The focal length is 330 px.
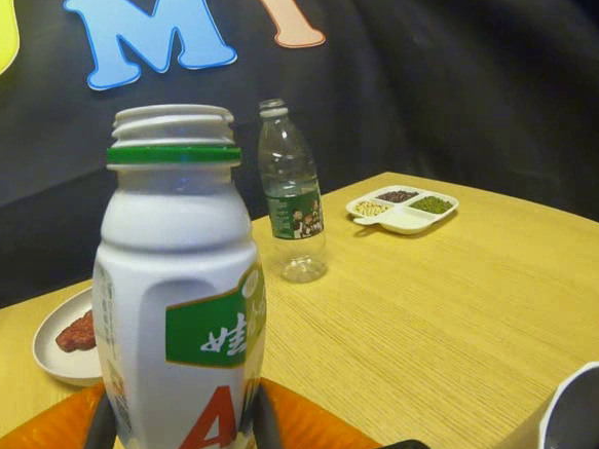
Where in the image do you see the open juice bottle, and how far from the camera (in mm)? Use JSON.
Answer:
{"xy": [178, 298], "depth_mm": 77}

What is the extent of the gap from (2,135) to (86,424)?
2.056 feet

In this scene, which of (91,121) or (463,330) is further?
(91,121)

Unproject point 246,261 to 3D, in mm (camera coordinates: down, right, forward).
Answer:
(12, -15, 90)

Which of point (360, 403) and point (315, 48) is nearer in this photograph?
point (360, 403)

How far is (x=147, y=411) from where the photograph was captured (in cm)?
8.1

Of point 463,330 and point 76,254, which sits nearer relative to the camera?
point 463,330

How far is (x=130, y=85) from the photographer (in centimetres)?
53.9

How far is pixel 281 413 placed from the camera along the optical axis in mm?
103

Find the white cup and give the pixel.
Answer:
[582, 416]

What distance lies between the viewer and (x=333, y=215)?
603 mm

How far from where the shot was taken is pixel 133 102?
0.550m

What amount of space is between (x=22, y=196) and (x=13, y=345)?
33.4cm

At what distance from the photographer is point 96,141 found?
51.9cm

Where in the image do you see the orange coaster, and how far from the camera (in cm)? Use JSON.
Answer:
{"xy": [305, 427], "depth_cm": 9.5}

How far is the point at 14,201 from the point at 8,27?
0.439 m

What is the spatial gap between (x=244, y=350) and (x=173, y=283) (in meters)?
0.034

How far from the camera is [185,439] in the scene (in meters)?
0.088

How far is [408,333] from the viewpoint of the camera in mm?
287

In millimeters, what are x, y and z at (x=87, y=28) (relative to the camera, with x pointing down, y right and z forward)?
(-476, -372, 451)
